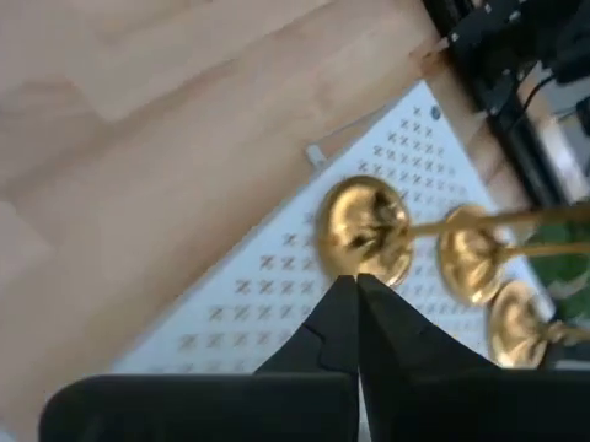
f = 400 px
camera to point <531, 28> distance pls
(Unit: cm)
45.0 cm
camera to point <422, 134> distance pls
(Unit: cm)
25.2 cm
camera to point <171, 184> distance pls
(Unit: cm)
30.5 cm
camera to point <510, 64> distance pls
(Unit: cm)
48.4 cm
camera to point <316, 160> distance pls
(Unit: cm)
37.5 cm
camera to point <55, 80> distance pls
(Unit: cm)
27.4 cm
